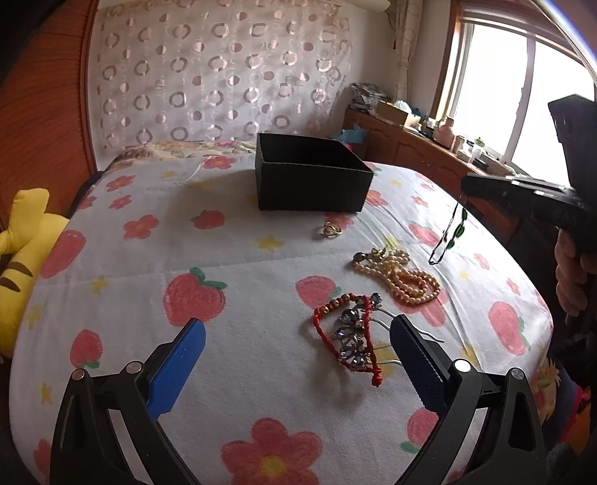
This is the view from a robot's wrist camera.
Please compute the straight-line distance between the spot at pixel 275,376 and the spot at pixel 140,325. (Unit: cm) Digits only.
10.0
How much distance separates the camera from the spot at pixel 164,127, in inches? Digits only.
59.3
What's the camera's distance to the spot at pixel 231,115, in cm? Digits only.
168.2
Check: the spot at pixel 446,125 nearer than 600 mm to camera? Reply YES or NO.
NO
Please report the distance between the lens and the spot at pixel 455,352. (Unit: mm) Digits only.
146
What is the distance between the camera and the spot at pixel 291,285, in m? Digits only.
0.179
